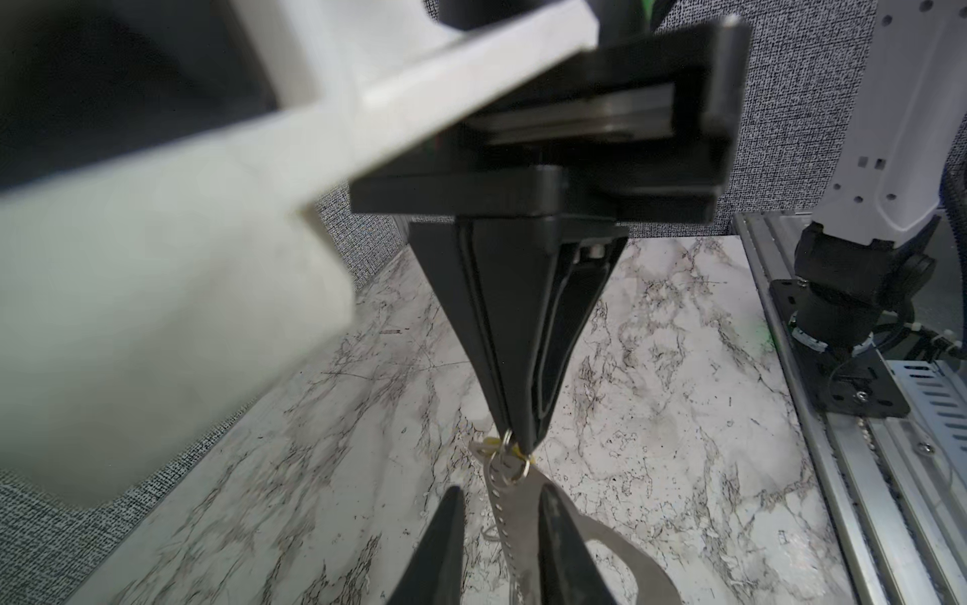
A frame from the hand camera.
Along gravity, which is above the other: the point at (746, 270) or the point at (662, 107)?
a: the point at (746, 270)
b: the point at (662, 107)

b: the point at (662, 107)

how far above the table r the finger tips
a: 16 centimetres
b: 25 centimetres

b: 25 centimetres

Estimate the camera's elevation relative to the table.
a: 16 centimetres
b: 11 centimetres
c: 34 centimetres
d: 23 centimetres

c: 34 centimetres

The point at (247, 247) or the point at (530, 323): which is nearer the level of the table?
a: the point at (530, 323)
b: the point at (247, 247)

a: the point at (530, 323)

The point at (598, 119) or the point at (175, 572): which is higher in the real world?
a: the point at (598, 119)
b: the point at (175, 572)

a: the point at (598, 119)

